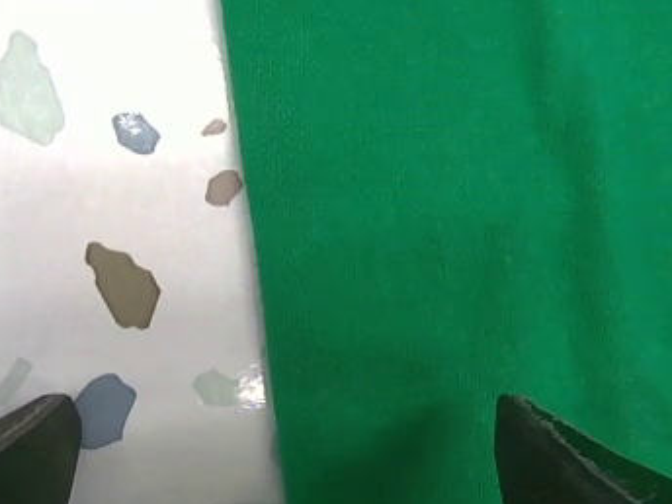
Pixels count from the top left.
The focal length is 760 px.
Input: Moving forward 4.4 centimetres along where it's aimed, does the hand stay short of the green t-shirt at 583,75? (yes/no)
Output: yes
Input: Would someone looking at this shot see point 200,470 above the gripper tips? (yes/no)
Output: no
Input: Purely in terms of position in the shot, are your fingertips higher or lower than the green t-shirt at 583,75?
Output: lower
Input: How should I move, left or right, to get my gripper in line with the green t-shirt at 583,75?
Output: right
